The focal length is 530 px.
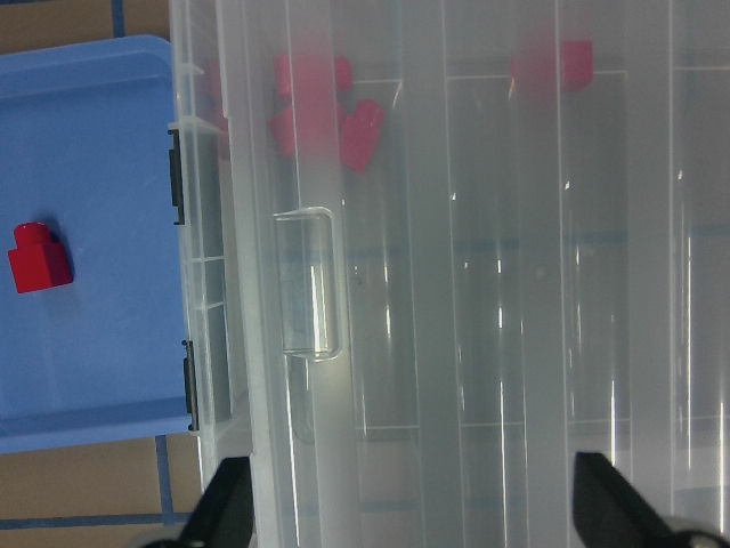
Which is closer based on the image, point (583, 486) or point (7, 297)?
point (583, 486)

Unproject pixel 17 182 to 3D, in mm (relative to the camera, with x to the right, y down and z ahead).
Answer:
(-309, -83, 465)

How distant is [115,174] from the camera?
1.515 ft

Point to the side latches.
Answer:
(176, 184)

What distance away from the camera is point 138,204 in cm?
46.4

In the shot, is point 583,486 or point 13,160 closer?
point 583,486

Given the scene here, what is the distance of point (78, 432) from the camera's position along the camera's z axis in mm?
461

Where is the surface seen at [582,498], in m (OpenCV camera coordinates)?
(0.057, 0.059, 0.140)

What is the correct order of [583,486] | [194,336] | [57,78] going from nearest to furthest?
[583,486] → [194,336] → [57,78]

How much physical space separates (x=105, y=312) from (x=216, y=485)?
400 mm

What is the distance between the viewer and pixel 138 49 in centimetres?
42.4

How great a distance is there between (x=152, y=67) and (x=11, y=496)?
1.357 feet

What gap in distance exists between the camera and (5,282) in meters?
0.474

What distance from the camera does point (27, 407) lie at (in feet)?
1.588

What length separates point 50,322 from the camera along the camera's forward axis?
47.6 centimetres

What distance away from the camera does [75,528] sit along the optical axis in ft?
1.625

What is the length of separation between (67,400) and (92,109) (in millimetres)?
262

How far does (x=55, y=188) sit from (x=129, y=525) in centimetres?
31.6
